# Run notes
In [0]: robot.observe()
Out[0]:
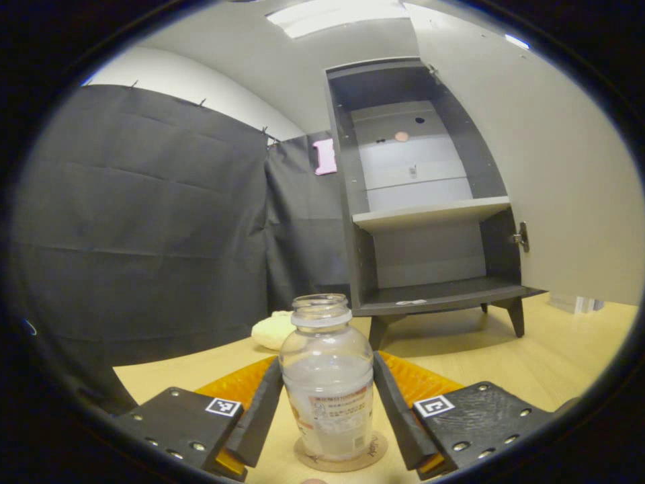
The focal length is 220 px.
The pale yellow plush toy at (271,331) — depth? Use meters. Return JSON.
{"estimate_m": 0.432}

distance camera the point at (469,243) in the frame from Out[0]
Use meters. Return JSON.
{"estimate_m": 0.534}

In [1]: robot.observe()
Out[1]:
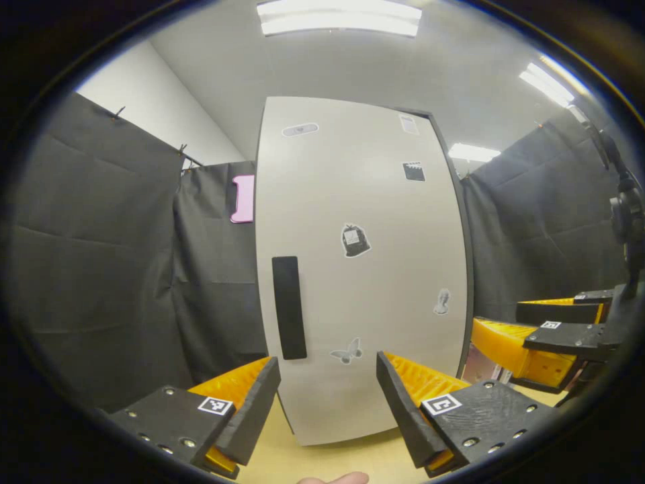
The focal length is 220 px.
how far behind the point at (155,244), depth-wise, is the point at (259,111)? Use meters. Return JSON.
{"estimate_m": 0.951}

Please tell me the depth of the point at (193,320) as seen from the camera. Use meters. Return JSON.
{"estimate_m": 0.787}

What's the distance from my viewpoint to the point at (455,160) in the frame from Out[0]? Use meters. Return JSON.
{"estimate_m": 0.561}

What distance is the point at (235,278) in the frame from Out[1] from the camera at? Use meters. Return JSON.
{"estimate_m": 0.891}

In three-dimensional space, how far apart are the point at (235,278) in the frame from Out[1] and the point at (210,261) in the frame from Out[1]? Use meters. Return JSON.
{"estimate_m": 0.150}

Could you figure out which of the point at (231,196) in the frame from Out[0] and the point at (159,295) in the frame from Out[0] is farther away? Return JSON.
{"estimate": "point at (231,196) in the frame from Out[0]"}

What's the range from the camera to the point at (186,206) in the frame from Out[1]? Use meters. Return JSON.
{"estimate_m": 0.918}

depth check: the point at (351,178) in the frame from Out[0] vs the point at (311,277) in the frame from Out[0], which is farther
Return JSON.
{"estimate": "point at (311,277) in the frame from Out[0]"}

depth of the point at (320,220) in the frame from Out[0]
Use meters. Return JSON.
{"estimate_m": 1.075}

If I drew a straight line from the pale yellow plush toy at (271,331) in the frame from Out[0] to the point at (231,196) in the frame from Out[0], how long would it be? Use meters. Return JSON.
{"estimate_m": 0.843}

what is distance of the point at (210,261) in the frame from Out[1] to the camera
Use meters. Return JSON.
{"estimate_m": 0.883}

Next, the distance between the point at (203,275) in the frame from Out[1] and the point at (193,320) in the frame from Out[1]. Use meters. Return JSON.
{"estimate_m": 0.245}

